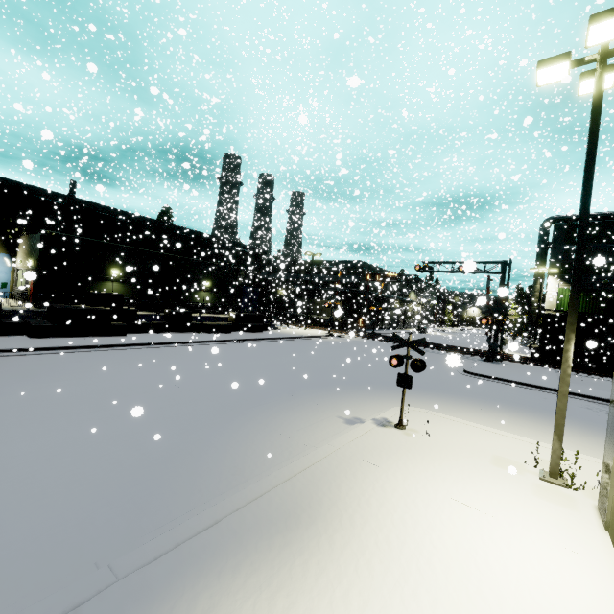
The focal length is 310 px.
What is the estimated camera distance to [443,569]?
4332mm

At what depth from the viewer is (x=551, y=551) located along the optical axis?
4.91 metres

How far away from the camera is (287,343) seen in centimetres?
2703

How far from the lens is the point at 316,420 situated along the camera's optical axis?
33.0ft

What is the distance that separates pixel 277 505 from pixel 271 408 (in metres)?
5.51

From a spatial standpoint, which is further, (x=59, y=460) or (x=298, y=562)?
(x=59, y=460)

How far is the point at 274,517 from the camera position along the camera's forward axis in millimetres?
5023

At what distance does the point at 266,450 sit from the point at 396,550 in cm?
395

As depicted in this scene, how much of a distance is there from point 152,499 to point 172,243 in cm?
3369

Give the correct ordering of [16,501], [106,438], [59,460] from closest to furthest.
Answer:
[16,501] → [59,460] → [106,438]

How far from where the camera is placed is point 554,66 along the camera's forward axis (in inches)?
291

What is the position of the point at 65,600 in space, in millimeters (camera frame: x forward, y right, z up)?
(3371, -2649, -3218)

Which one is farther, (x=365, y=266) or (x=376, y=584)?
(x=365, y=266)

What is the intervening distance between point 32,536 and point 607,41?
552 inches

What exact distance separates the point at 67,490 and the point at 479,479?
8320mm

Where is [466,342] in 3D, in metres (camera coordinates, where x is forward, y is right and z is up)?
(48.56, 25.27, -5.69)

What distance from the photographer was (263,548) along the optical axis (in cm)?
438

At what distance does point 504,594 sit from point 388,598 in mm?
1605

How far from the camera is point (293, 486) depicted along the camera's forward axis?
5.90 meters

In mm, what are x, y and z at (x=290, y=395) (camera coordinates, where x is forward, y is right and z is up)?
(12414, -679, -3588)

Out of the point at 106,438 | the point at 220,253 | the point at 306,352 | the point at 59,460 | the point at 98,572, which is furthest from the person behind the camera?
the point at 220,253

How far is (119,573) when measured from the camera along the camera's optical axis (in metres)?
3.74

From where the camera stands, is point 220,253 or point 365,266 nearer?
point 220,253
